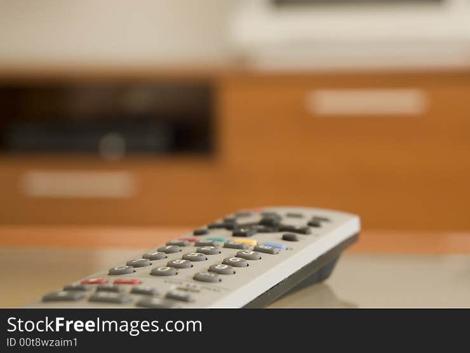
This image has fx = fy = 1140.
### Compute the depth of the remote control button near (157, 303) in camera coordinates. Measure in mm.
Maybe 303 millimetres.

### how long is the thing, the remote control button near (157, 303)
Measure in mm.
11 millimetres or so.

